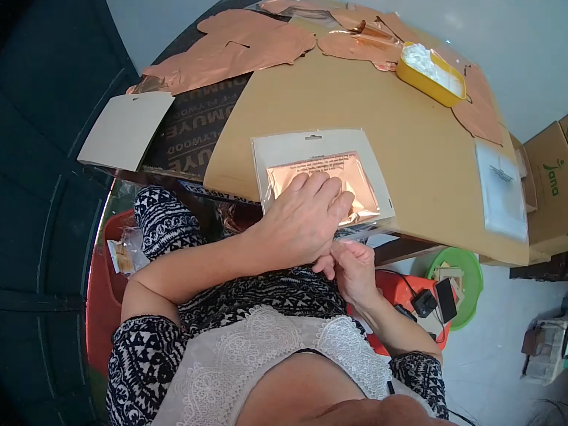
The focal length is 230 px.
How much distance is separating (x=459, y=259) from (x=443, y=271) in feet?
1.788

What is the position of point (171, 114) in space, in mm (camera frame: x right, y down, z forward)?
(-229, -194, 383)

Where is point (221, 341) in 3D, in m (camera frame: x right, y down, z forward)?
(-0.073, 0.143, 0.218)

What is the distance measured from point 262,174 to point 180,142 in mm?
172

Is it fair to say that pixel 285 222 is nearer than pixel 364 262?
Yes

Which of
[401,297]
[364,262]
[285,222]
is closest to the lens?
[285,222]

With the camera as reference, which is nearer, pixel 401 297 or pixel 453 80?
pixel 453 80

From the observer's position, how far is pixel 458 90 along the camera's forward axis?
1.183ft

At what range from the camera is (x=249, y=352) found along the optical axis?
21.0 cm

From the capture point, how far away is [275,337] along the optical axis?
0.785 feet

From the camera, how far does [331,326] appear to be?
27.8 cm

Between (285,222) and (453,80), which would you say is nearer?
(285,222)

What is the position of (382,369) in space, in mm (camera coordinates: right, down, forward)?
(118, 198, 214)

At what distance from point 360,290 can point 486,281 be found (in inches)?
55.53

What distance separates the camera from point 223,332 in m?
0.232

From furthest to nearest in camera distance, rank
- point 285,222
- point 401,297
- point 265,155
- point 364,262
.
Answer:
point 401,297, point 265,155, point 364,262, point 285,222

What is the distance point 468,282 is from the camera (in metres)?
1.063

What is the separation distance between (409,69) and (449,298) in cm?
76.0

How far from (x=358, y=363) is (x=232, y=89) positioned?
0.506 m

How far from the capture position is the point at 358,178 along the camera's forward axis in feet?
1.055

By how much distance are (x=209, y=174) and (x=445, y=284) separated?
799 millimetres

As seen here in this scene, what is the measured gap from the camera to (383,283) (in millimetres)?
705

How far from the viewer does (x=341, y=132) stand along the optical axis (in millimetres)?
360
